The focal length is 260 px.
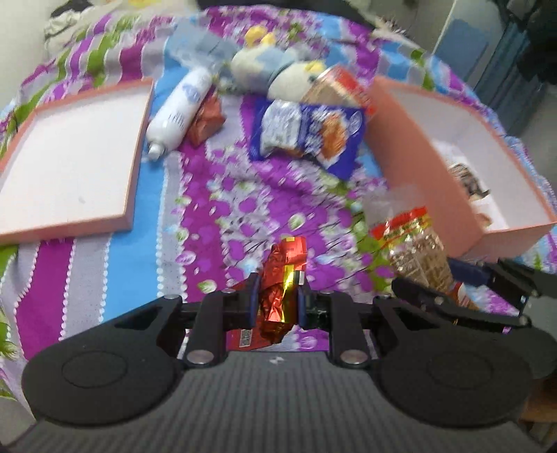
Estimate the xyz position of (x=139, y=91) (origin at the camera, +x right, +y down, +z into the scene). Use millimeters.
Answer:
(-286, -261, 434)

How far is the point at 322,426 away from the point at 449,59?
2.112m

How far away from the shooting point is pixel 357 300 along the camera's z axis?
0.266 m

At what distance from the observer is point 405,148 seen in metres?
0.337

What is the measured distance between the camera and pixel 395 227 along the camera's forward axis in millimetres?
201

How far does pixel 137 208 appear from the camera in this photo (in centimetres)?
29.7

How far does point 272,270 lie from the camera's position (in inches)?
5.69

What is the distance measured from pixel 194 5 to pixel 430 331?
1079 mm

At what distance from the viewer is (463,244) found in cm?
23.6

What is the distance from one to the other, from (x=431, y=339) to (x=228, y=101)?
0.497 meters

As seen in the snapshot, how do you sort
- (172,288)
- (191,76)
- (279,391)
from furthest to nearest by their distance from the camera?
(191,76) → (172,288) → (279,391)

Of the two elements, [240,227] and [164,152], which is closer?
[240,227]

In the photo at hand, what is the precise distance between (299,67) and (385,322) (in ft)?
1.392

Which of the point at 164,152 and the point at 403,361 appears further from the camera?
the point at 164,152

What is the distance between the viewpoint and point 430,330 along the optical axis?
2.55 inches

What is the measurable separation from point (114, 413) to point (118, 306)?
233mm

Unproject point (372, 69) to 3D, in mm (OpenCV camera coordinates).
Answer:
(279, -442, 642)

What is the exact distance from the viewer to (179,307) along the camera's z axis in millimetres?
90

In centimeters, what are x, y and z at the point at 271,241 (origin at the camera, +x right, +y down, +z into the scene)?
(-0.8, 2.6, 30.4)

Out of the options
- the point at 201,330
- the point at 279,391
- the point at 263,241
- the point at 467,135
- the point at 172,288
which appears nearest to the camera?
the point at 279,391

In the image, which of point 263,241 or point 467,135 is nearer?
point 263,241

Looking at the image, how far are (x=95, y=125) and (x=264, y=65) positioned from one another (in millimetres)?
328

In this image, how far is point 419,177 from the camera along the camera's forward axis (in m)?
0.313
